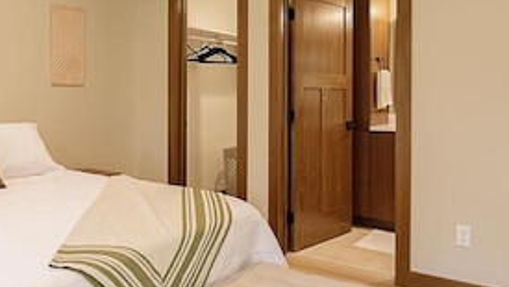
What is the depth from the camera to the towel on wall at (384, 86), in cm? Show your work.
Edges: (383, 68), (384, 109)
Physical span across the view ~ 38.9 cm
Span in the image = sqrt((384 - 383)**2 + (109 - 68)**2) = 41 px
Focal length ~ 500 px
Distance = focal length * physical span / span in the image = 500 * 38.9 / 41 = 474.4 cm
